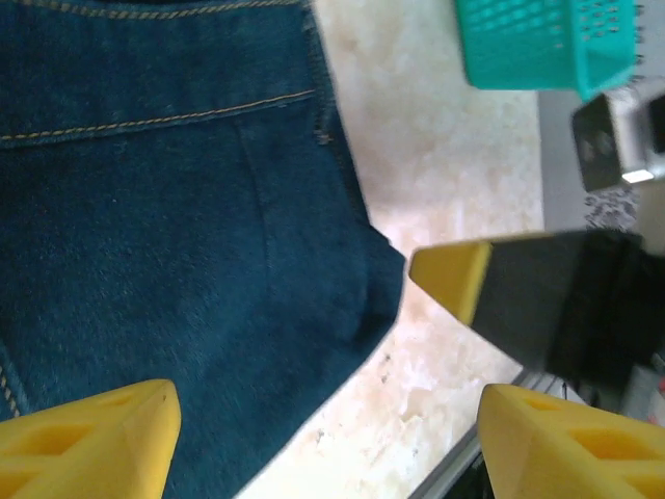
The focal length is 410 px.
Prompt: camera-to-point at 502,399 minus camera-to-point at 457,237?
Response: -30.9 cm

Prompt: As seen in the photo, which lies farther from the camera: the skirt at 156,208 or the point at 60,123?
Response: The skirt at 156,208

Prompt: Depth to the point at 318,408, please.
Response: 20.6 cm

